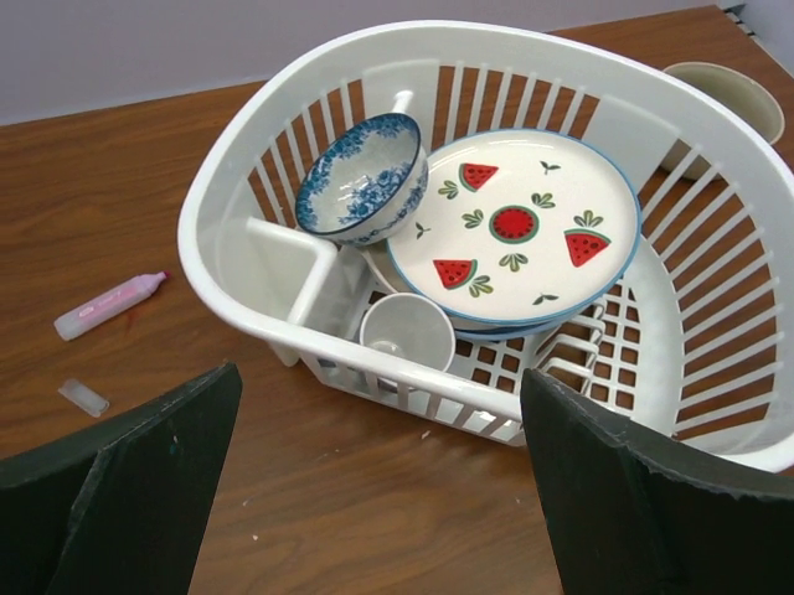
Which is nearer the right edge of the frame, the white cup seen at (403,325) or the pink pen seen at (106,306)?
the white cup

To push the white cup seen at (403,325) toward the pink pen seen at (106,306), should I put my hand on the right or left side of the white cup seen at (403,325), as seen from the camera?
right

